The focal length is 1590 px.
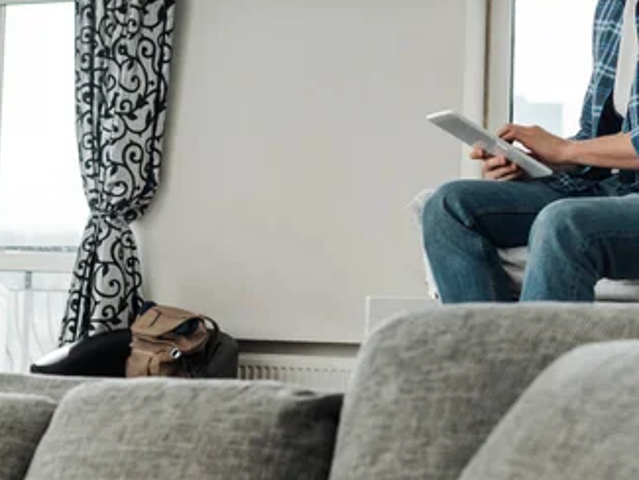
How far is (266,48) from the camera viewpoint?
5.05 meters

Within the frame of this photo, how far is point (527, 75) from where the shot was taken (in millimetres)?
4982

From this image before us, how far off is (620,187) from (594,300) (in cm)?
29

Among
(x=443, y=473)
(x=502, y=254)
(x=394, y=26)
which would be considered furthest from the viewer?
(x=394, y=26)

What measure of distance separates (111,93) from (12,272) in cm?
83

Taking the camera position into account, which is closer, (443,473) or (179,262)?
(443,473)

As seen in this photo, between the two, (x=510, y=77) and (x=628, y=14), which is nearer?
(x=628, y=14)

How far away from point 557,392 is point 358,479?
0.32 meters

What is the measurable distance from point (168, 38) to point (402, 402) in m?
3.51

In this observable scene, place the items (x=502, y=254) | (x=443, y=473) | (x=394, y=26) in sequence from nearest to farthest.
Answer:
1. (x=443, y=473)
2. (x=502, y=254)
3. (x=394, y=26)

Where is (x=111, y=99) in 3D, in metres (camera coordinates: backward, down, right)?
(-5.11, -0.45, -0.67)

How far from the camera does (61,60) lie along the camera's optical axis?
5544 millimetres

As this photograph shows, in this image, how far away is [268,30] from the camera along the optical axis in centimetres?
505

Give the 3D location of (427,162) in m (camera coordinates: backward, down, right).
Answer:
(-4.82, -0.24, 0.33)

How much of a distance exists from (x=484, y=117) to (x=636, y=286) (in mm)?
1911

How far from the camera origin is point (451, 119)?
3115 mm

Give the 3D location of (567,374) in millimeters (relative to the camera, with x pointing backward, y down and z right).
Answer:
(-1530, 130, 239)

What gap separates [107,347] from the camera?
15.7 feet

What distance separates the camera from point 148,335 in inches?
187

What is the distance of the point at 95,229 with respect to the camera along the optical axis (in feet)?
16.7

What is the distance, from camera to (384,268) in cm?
486

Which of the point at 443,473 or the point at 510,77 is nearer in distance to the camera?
the point at 443,473

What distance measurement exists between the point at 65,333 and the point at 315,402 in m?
3.26
